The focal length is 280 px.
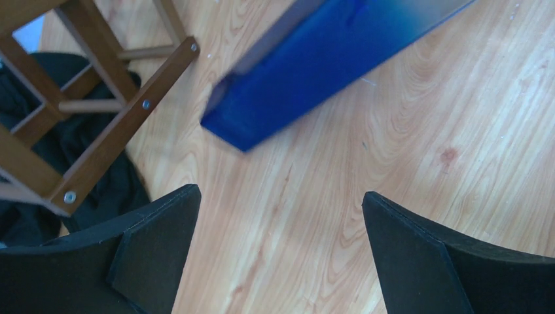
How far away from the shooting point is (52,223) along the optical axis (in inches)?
16.18

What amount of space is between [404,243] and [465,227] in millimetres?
202

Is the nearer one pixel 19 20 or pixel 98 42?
pixel 19 20

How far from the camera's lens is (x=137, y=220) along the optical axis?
9.5 cm

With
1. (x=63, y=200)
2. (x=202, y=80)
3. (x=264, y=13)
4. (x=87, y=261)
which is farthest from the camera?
(x=202, y=80)

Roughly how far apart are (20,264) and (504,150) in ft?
1.010

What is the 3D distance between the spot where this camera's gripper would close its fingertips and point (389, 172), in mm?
164

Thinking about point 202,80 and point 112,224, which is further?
point 202,80

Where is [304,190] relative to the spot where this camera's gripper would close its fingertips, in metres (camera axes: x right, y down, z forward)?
(0.024, 0.015, 0.156)

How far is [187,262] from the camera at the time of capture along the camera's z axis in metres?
0.363

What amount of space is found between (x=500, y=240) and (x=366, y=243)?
0.115 meters

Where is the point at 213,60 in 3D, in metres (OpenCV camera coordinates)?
(-0.082, -0.118, 0.335)

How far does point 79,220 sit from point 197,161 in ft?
0.589

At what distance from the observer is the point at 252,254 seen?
330 millimetres

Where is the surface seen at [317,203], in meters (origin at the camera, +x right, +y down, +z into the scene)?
(0.037, 0.047, 0.301)

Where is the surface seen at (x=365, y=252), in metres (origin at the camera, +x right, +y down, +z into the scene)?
(0.084, 0.094, 0.287)

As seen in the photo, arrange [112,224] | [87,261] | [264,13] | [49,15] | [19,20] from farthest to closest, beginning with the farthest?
[49,15]
[264,13]
[19,20]
[112,224]
[87,261]

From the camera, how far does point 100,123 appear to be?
348 mm

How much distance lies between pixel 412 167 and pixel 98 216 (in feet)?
1.201

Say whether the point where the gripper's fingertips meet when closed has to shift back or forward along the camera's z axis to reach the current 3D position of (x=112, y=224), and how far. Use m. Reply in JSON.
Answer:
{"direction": "back", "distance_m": 0.057}

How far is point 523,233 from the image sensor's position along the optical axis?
24.0cm

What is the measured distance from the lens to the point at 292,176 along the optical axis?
0.309 metres

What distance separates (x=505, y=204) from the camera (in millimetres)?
244

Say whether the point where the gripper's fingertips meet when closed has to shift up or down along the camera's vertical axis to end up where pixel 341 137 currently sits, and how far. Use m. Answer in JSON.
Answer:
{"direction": "up", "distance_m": 0.041}

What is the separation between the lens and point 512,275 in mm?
52

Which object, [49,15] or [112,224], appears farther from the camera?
[49,15]

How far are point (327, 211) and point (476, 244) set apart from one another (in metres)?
0.220
